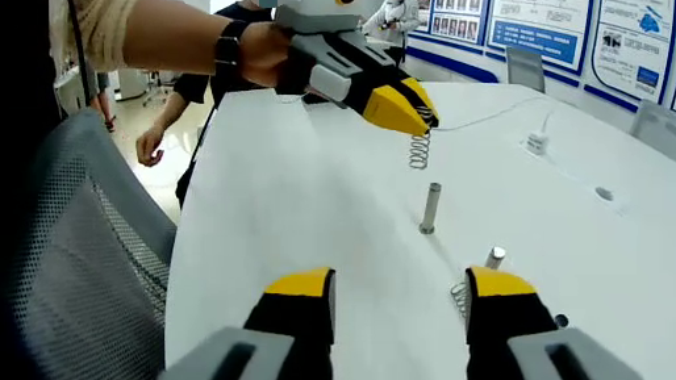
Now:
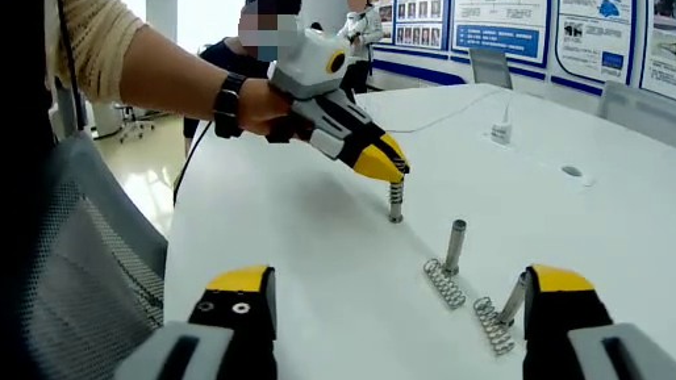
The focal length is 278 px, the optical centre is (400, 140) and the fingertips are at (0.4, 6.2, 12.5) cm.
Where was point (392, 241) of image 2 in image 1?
[421, 253]
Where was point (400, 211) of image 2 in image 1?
[432, 222]
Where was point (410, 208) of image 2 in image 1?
[441, 220]
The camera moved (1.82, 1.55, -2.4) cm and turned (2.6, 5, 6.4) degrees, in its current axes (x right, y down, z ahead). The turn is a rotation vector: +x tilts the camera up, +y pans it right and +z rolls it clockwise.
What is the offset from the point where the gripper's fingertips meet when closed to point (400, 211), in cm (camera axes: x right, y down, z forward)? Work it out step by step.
Same point in image 1: (432, 222)
Lens distortion: small
With the camera's turn undone = (432, 222) rotated by (-2.6, -5, -6.4) degrees = (418, 232)
Disparity in y = 232 - 211 = 21 px
Pixels from centre = 232 - 140 = 92 px
Depth = (focal length * move down - pixels from centre * move ahead) / disparity = (278 * 1.55 - 92 * (-2.4)) / 21 = (430.9 - (-220.8)) / 21 = 651.7 / 21 = 31.0 cm
Right of the camera ~ -0.1 cm
Down from the camera ~ 8.1 cm
From the fingertips = (right, down, depth) - fingertips = (-0.1, 8.1, 31.0) - (0.4, 6.2, 12.5) = (-0.5, 1.9, 18.5) cm
Between the fingers? no
